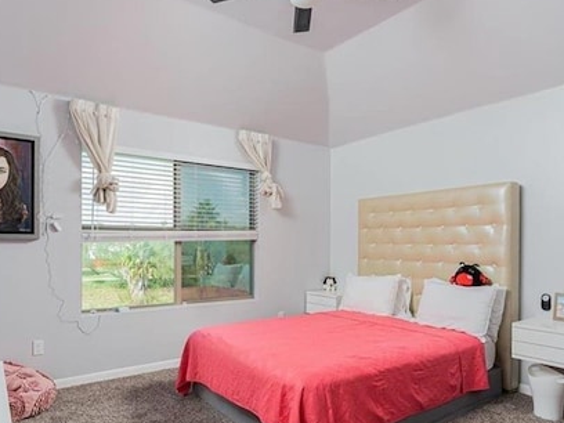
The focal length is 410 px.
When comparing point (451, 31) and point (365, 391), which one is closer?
point (365, 391)

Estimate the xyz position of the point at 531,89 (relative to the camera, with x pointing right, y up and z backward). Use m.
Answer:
(1.98, 0.96, -3.39)

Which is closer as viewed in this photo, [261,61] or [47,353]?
[47,353]

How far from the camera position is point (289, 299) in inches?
189

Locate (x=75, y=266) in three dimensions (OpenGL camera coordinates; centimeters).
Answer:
(-177, -47, -349)

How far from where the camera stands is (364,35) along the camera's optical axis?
12.4ft

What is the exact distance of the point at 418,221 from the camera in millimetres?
4028

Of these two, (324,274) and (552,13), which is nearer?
(552,13)

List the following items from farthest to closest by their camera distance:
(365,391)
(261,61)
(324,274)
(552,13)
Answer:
(324,274) > (261,61) > (552,13) > (365,391)

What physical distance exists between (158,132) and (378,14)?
217 cm

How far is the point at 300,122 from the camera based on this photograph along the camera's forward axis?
4748mm

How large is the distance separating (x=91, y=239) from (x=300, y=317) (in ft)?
6.44

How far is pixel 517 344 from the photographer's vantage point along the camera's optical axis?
2977 mm

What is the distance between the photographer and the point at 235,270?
4.52 m

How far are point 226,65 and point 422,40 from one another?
66.9 inches

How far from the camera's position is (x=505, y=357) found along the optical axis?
10.7 feet

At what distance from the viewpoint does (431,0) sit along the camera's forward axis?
3.22 metres

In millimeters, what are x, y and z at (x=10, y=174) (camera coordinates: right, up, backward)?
(-2107, 277, -3213)

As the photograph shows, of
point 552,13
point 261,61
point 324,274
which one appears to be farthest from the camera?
point 324,274

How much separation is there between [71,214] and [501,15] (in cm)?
366

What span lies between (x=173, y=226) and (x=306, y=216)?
164 cm

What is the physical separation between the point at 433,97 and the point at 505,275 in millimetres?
1710

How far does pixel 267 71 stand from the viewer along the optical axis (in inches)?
160
